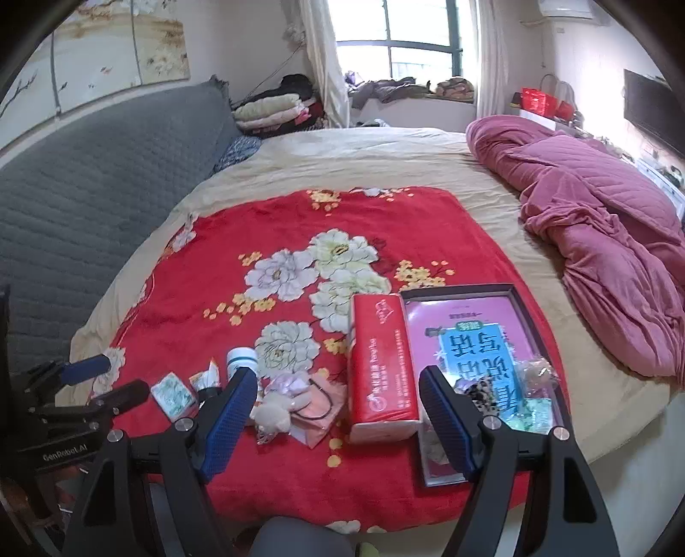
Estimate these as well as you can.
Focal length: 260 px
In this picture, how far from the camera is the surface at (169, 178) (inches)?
35.6

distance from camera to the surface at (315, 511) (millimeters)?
235

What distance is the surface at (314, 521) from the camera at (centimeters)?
22.9

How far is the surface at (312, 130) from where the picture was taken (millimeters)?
1690

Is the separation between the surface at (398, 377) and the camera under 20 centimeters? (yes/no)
no

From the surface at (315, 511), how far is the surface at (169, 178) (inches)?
49.9

